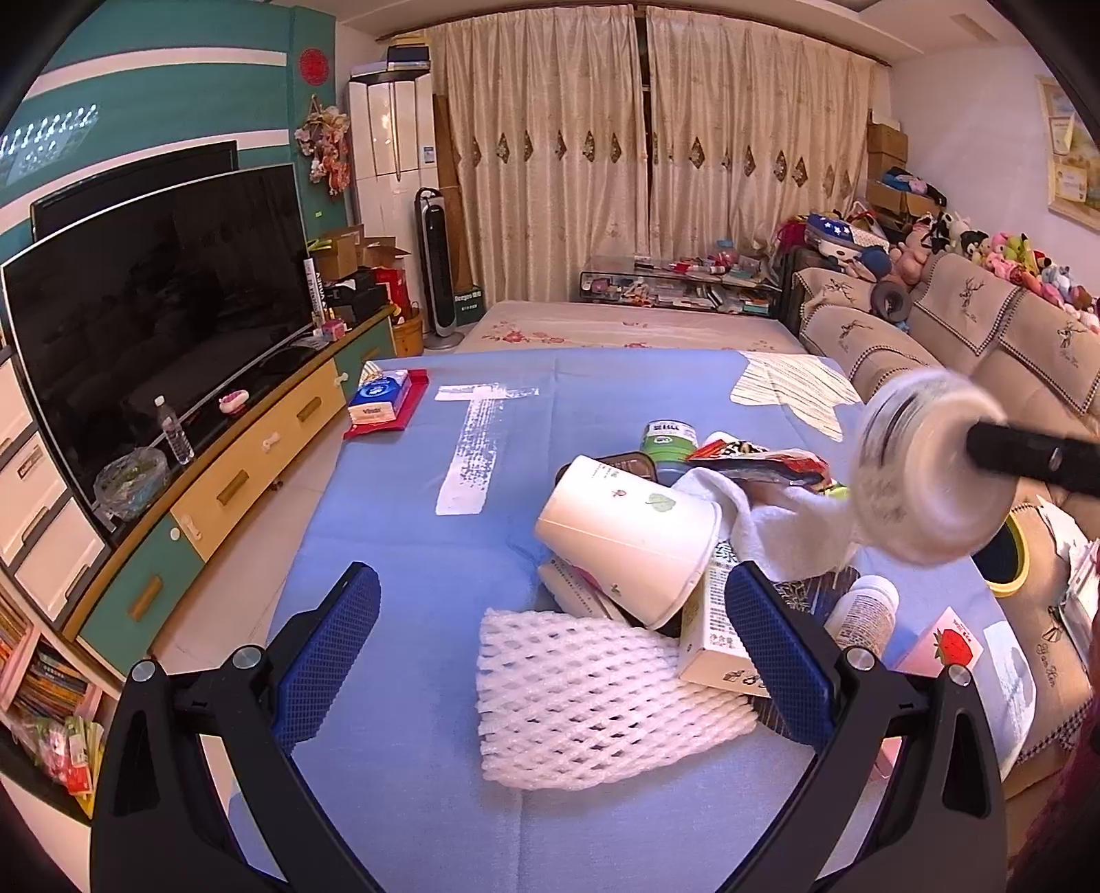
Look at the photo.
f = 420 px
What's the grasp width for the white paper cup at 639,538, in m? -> 0.087m or so.
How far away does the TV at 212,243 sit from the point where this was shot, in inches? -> About 43.8in.
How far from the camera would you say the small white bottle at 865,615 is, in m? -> Looks like 0.181m.
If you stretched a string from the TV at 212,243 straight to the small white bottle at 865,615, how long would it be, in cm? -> That's roughly 199.1cm.
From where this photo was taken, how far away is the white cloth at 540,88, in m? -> Maybe 1.968m.
